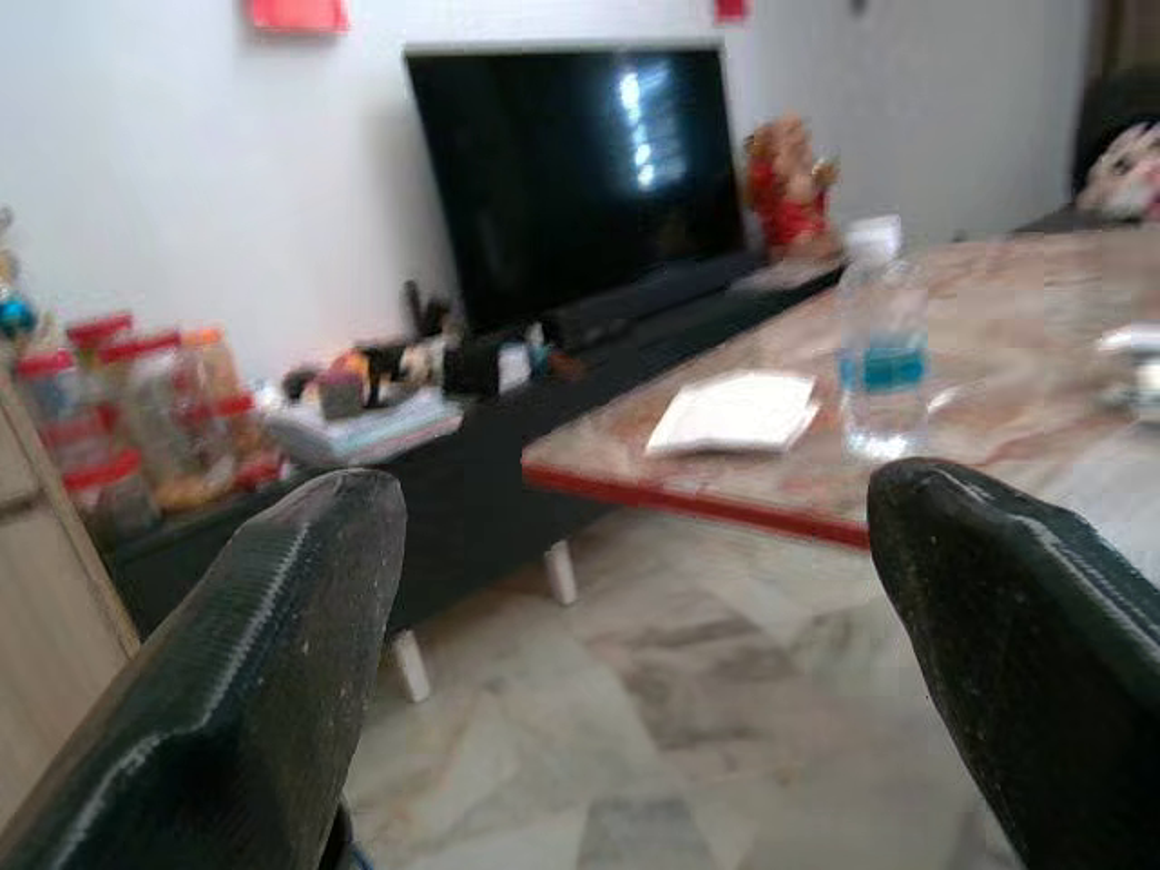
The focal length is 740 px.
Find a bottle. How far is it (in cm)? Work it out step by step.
Location: (879, 290)
Edge pixels: (841, 338), (925, 338)
Apparent size = 925 - 841 = 84 px
Physical size: about 4.9 cm
Distance from the camera = focal length * physical size / apparent size = 740 * 4.9 / 84 = 43.2 cm
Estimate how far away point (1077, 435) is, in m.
0.400
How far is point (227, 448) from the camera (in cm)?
112.4
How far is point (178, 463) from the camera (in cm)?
106.3
